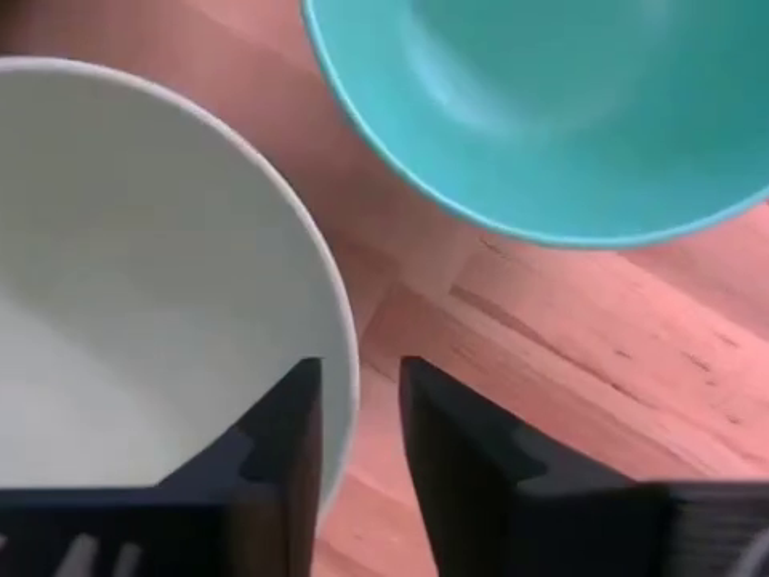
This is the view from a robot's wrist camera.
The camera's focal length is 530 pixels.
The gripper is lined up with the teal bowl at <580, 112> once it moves 8.5 centimeters to the right and 5.0 centimeters up.
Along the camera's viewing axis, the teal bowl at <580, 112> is 18.8 centimeters out.
